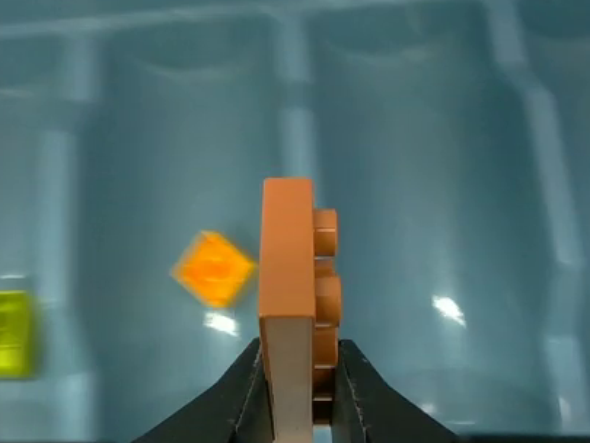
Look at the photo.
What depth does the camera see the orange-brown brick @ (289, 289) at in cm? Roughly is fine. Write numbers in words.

Ten centimetres.

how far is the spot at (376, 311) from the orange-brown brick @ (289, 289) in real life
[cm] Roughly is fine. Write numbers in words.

Twenty-four centimetres.

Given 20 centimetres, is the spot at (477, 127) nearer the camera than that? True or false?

False.

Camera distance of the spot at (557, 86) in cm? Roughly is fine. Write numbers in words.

Thirty-five centimetres.

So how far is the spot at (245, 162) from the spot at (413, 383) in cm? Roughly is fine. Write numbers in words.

Seventeen centimetres.

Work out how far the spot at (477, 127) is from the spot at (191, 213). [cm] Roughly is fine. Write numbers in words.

Eighteen centimetres.

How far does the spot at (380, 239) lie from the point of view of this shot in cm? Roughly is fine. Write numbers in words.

Thirty-four centimetres.

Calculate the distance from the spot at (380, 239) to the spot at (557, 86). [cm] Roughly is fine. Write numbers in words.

Fourteen centimetres.

